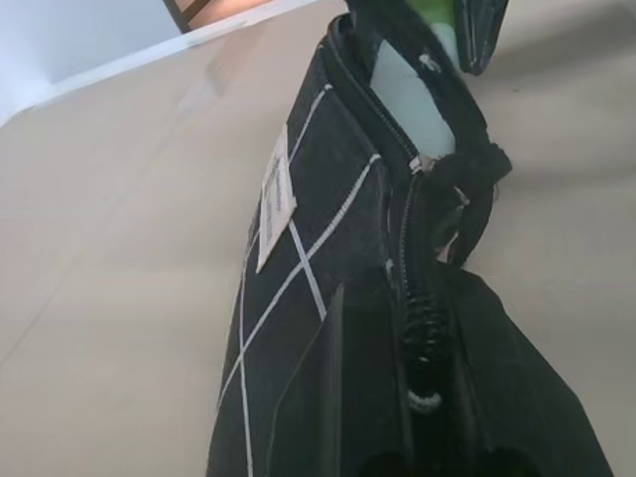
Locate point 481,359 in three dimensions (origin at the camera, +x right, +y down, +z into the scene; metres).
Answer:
(0.020, 0.015, 0.064)

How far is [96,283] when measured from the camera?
0.337 metres

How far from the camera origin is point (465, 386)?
63 millimetres

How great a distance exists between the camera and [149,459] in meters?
0.207

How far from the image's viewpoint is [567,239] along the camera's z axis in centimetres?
20.1

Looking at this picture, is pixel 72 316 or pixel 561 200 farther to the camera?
pixel 72 316

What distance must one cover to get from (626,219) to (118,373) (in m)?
0.226

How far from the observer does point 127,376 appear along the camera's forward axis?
252 mm

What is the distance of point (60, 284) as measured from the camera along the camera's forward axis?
355 millimetres

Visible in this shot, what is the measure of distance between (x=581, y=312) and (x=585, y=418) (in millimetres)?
125

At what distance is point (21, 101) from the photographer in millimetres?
850

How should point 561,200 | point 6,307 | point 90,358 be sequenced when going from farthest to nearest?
point 6,307
point 90,358
point 561,200

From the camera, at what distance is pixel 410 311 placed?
72mm

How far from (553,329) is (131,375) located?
0.182 meters

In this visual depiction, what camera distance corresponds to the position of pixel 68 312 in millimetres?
323

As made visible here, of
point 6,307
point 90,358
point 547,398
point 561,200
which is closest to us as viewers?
point 547,398

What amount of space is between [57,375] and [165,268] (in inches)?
3.02

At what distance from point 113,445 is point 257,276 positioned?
0.107 m

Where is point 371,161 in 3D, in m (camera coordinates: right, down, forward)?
(0.011, -0.016, 0.115)

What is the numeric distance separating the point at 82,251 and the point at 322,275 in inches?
11.94

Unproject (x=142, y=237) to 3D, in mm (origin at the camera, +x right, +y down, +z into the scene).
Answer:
(-111, 0, 358)

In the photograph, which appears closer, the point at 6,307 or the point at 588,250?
the point at 588,250

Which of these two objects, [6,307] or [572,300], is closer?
[572,300]
